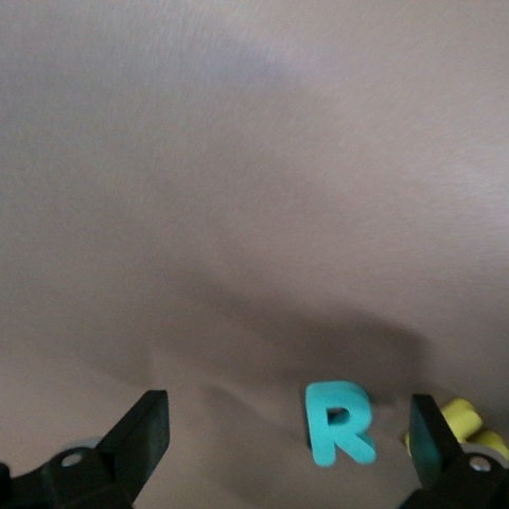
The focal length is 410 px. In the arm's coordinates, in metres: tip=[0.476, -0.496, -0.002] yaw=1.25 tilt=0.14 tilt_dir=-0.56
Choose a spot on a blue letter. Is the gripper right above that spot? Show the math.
Blue letter: at (341, 428)
Spot straight below the gripper: (291, 408)
Offset right in the picture ≈ 0.021 m
Offset up in the picture ≈ -0.005 m
Picture right, in the arm's axes = (cos(yaw), sin(yaw)) = (cos(1.25), sin(1.25)) = (0.315, 0.949)
Picture up, in the arm's axes = (-sin(yaw), cos(yaw)) = (-0.949, 0.315)
Move = offset right × picture right + offset up × picture up = 0.021 × (0.315, 0.949) + (-0.005) × (-0.949, 0.315) = (0.011, 0.018) m
Target = tip + move = (0.476, -0.496) + (0.011, 0.018) = (0.487, -0.478) m
Length of the move = √(0.011² + 0.018²) = 0.021 m
Lined up (within 0.02 m)? 0.021 ≥ 0.02, so no
